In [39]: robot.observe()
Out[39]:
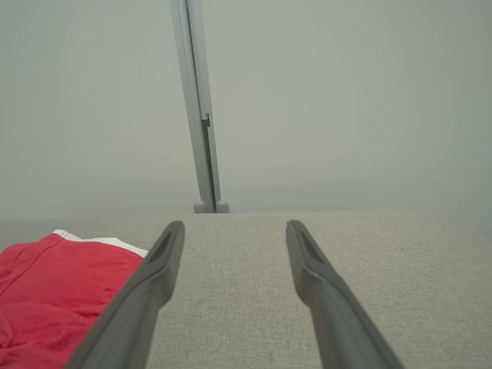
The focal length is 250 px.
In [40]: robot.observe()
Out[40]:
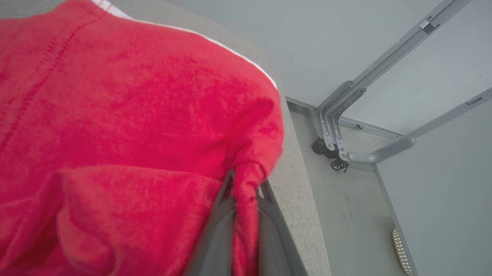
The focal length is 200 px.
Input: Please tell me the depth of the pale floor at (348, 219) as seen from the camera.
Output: It's about 684 millimetres away.
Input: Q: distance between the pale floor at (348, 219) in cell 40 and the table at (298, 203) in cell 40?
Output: roughly 625 millimetres
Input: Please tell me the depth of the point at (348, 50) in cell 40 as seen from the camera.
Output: Looks like 678 millimetres.
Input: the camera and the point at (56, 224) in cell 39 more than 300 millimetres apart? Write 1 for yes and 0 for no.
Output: 1
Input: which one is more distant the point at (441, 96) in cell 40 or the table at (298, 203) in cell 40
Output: The point at (441, 96) in cell 40 is more distant.
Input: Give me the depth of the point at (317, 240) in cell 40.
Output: 170 millimetres from the camera.
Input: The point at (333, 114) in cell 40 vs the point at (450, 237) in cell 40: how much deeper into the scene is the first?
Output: 342 millimetres behind.
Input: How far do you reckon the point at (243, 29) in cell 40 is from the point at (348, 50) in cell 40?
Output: About 346 millimetres apart.
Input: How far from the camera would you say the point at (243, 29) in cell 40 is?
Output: Close to 597 millimetres.
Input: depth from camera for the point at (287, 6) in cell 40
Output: Estimated at 559 millimetres.
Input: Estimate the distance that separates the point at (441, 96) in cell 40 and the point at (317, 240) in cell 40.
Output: Just about 1088 millimetres.
